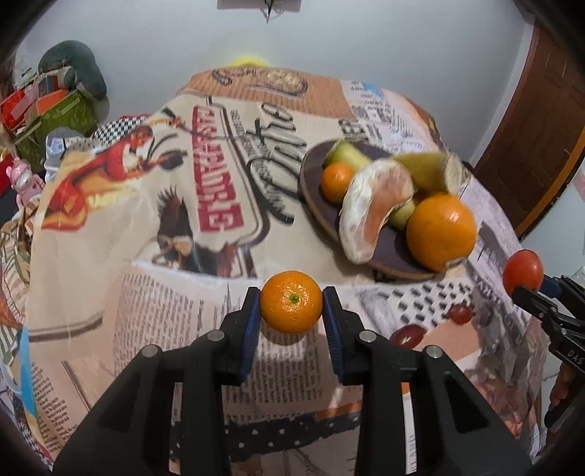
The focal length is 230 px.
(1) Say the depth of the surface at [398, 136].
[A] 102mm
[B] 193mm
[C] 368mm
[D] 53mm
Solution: [C]
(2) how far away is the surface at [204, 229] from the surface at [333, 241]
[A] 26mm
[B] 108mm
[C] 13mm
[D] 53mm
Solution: [B]
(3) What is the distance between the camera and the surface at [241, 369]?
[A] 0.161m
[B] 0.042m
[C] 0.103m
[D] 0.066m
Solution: [D]
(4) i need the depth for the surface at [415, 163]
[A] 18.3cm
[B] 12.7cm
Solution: [A]
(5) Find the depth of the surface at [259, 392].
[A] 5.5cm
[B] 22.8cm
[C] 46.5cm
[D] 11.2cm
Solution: [D]
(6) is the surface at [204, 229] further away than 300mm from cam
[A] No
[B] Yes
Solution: [A]
